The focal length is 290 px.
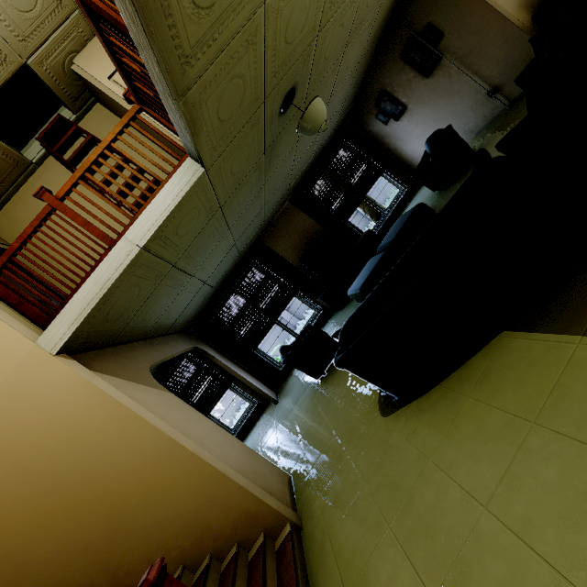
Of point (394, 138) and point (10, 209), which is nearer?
point (10, 209)

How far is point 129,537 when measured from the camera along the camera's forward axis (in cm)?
261

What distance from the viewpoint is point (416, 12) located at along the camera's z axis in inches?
205

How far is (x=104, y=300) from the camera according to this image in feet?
9.29

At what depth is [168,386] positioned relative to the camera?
7352 millimetres

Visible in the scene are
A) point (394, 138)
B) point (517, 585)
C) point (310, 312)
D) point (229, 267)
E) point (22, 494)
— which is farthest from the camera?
point (310, 312)

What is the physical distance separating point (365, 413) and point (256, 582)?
1.65 metres

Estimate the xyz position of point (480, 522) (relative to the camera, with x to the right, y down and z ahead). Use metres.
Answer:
(0.93, 1.14, 1.46)

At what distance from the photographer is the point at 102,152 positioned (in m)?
3.11

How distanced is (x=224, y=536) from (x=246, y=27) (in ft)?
13.8

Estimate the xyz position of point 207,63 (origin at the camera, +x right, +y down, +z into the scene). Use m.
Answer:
(-0.59, -1.59, 2.03)

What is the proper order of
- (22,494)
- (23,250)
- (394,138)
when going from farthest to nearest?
(394,138) > (23,250) > (22,494)

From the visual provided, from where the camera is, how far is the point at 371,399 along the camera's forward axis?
3164mm

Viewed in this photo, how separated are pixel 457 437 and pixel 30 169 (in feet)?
21.5

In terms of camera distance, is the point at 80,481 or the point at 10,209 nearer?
the point at 80,481

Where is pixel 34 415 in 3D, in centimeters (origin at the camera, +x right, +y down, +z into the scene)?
(-230, 108, 261)

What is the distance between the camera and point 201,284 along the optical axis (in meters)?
5.69

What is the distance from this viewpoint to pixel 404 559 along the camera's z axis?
5.54ft

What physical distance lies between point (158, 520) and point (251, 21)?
417 centimetres

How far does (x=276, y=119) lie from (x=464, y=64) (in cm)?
429

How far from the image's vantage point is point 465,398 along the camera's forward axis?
2041 millimetres

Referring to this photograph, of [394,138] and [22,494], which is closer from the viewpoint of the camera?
[22,494]

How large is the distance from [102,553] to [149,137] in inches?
158
